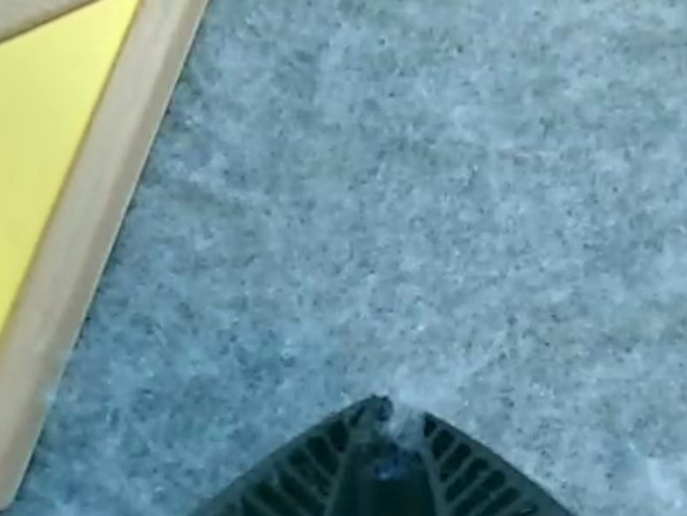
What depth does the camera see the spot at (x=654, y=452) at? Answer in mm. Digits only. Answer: 148
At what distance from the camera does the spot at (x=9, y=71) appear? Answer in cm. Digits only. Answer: 16.9
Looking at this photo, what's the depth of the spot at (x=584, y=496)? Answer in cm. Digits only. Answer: 14.7
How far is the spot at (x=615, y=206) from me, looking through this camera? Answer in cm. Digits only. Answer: 16.5
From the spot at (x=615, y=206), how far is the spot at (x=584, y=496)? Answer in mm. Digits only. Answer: 62
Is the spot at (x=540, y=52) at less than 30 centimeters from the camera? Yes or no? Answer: yes
